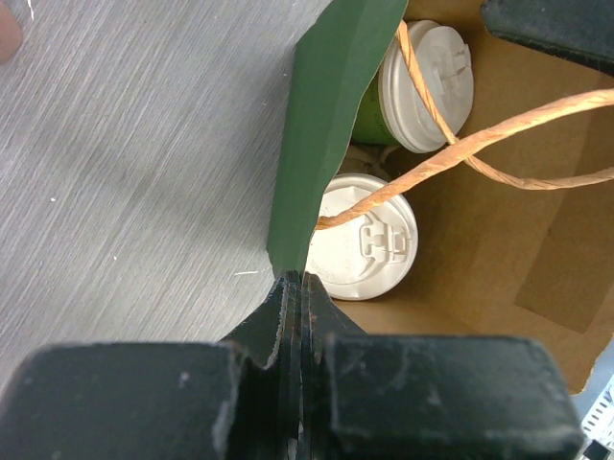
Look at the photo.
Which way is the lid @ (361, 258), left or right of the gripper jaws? right
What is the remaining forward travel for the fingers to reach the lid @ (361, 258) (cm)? 6.7 cm
